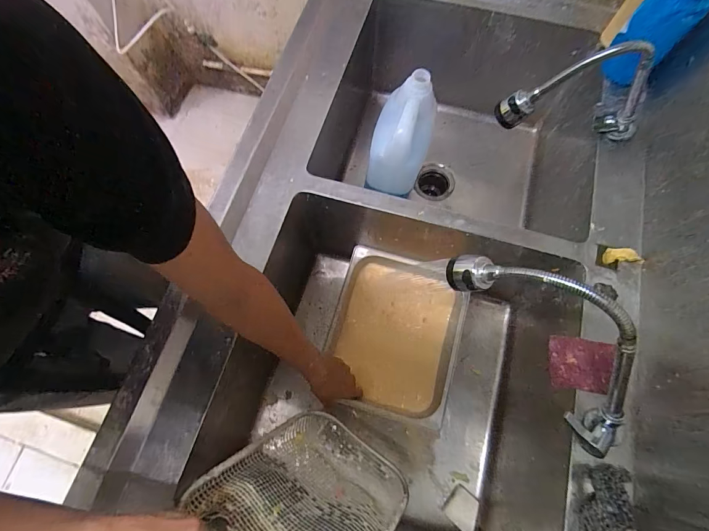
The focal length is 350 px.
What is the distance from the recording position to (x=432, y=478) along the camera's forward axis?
2.398 feet

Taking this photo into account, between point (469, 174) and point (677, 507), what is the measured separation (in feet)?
2.76

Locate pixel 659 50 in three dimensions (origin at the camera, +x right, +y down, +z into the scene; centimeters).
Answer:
(54.8, -38.7, 62.9)

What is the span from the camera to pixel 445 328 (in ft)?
2.59

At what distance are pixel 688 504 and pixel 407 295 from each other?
523 mm

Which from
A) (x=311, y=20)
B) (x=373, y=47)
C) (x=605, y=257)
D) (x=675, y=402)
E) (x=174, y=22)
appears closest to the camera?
(x=675, y=402)

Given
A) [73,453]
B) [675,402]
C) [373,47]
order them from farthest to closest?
[73,453], [373,47], [675,402]

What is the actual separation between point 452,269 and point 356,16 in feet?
2.05

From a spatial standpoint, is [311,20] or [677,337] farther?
[311,20]

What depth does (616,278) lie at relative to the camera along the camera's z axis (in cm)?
57.1

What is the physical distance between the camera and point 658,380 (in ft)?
1.58

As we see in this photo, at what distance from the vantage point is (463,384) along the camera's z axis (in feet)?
2.65

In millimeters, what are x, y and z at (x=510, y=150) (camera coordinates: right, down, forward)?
(446, -328, 1001)

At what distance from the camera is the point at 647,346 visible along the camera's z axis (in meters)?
0.52

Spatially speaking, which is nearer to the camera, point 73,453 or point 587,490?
point 587,490

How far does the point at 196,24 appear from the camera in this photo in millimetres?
1564

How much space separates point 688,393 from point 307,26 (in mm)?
919

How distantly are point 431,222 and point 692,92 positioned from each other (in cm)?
48.0

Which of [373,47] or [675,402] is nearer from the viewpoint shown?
[675,402]

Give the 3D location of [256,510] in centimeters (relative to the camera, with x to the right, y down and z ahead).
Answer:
(-12.4, 31.1, 44.5)

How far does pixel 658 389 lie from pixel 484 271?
30.2cm

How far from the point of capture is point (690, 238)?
490 millimetres

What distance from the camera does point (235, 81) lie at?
175.1 cm
